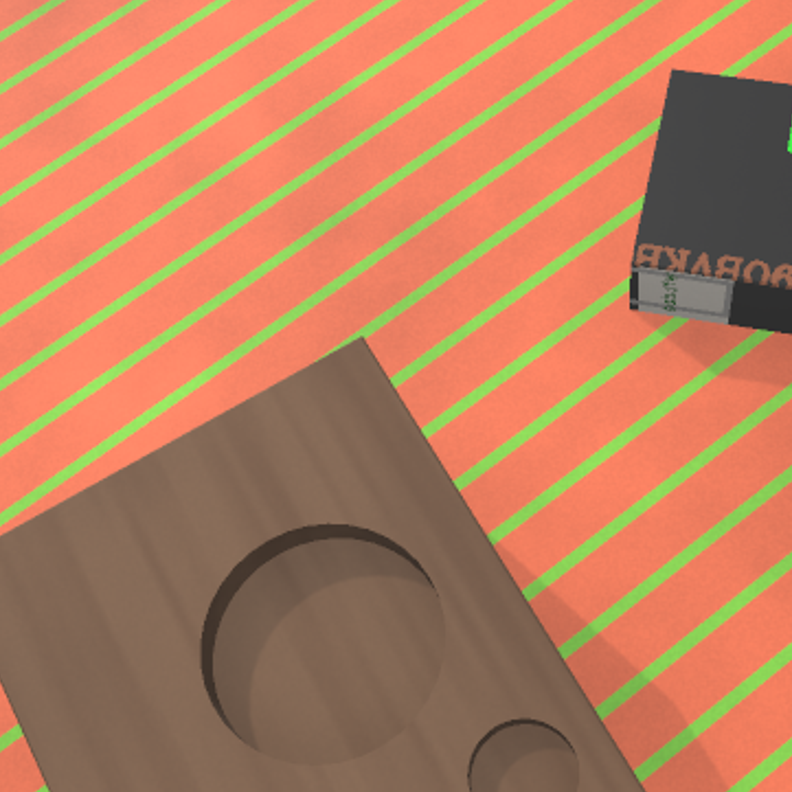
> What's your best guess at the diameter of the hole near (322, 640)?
3.8 centimeters
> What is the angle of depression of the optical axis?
63°
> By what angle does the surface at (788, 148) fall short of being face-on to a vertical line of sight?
0°
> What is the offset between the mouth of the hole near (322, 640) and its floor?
0.7 centimeters
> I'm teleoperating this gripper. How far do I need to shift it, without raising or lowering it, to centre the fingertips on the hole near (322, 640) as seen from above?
5.2 centimeters
